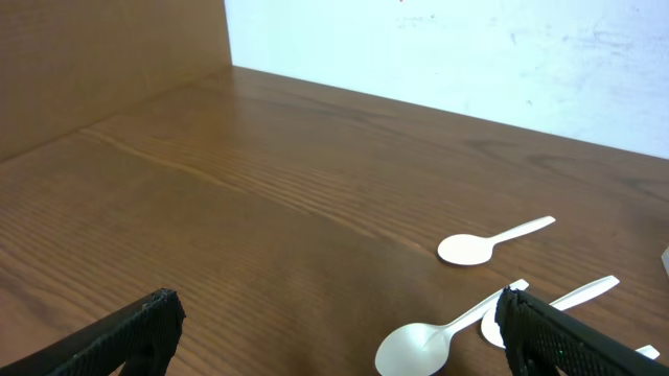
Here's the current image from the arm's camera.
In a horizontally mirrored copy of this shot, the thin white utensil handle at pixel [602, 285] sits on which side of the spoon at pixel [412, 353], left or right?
Left

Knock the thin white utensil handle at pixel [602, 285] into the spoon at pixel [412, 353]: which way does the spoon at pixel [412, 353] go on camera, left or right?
Left

